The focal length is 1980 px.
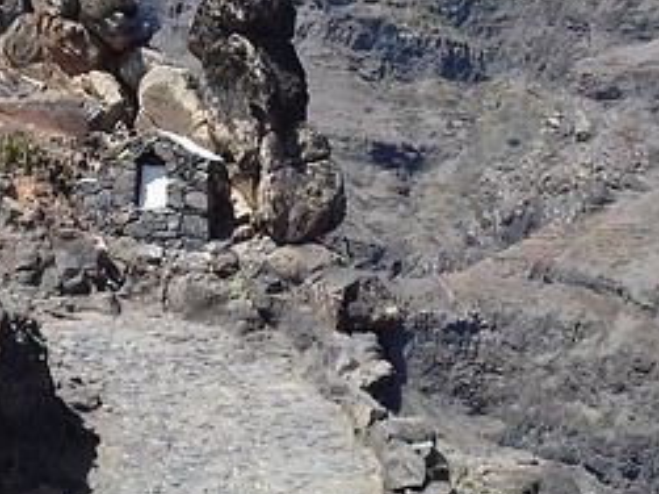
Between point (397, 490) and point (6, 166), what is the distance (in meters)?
6.60

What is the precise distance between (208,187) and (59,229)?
5.14ft

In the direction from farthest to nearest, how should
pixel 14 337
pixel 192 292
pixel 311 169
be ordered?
pixel 311 169 > pixel 192 292 > pixel 14 337

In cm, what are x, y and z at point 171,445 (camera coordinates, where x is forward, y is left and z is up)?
(1285, 102, -129)

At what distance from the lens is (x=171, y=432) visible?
13093mm

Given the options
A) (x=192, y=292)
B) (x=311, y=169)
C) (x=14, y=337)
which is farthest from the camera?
(x=311, y=169)

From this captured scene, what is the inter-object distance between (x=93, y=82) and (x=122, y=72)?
43cm

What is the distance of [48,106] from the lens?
18620 mm

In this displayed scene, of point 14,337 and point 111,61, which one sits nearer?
point 14,337

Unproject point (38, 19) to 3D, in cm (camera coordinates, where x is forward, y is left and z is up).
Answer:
(2018, 300, 234)

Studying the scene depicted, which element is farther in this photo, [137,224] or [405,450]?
[137,224]

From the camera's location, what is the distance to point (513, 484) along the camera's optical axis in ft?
43.3

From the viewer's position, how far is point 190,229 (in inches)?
684

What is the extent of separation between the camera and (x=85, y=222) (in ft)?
56.8

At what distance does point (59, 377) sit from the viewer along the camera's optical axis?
44.7 feet

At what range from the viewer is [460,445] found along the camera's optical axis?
53.0 ft

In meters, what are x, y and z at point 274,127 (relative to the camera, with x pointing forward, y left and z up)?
(19.02, 0.53, 1.15)

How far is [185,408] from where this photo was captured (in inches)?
537

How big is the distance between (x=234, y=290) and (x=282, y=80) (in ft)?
12.1

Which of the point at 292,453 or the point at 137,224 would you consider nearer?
the point at 292,453

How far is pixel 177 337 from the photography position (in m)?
15.3

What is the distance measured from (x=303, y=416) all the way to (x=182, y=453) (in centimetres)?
124

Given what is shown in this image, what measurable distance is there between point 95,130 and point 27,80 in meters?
1.72
